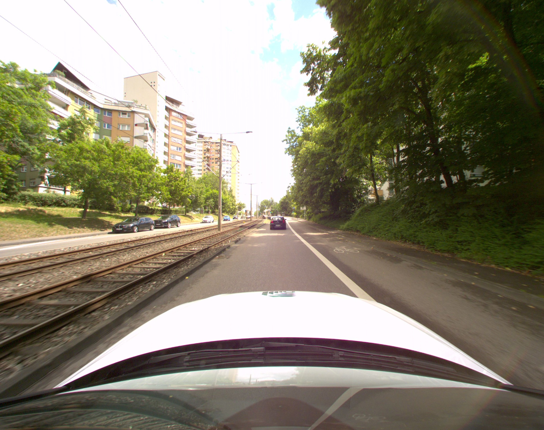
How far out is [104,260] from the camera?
7221mm

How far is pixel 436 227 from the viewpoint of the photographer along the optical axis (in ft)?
26.6

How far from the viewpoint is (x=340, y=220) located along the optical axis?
75.5ft

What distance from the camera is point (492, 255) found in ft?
18.6

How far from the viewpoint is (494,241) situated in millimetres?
5985

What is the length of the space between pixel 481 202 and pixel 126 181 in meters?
26.7

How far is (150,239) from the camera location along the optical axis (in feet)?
43.7

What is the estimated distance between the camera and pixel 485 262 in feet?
18.8

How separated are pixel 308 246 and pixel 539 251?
691 cm

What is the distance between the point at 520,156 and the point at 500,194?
1735 millimetres

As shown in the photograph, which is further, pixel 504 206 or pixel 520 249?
pixel 504 206

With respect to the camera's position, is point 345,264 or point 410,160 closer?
point 345,264

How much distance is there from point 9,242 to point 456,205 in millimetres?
22641

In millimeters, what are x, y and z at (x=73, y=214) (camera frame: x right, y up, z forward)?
(-23374, -134, 23557)

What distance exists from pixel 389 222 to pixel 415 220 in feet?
7.57

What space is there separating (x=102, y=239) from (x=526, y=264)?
1913 cm

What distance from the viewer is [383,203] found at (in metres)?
14.9

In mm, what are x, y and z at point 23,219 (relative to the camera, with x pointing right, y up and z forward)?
(-19357, -421, 15612)

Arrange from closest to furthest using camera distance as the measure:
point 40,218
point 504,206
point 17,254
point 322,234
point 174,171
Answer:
point 504,206 → point 17,254 → point 322,234 → point 40,218 → point 174,171

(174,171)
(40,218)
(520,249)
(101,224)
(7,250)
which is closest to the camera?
(520,249)

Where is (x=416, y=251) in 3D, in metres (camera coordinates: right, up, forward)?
(5.32, -1.39, 7.69)

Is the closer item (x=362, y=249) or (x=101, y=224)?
(x=362, y=249)

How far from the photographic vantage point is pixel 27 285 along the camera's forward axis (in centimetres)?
462
